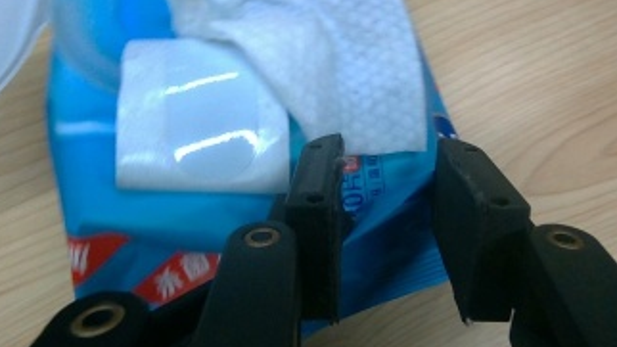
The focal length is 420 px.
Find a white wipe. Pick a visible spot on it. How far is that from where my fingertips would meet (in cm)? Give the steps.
Where the fingertips would meet: pixel (386, 187), depth: about 11.4 cm
White wipe: pixel (202, 117), depth: about 11.8 cm
Ahead = object depth - fingertip depth = 11.8 - 11.4 = 0.4 cm
Right of the fingertips: about -5.2 cm
Down from the fingertips: about -1.9 cm
Distance = sqrt(ahead^2 + right^2 + down^2) = sqrt(0.4^2 + (-5.2)^2 + (-1.9)^2) = 5.6 cm
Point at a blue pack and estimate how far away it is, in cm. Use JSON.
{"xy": [148, 236], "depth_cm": 11.4}
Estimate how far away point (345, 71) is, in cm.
12.6
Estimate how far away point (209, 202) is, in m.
0.117
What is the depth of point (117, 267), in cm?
11.2
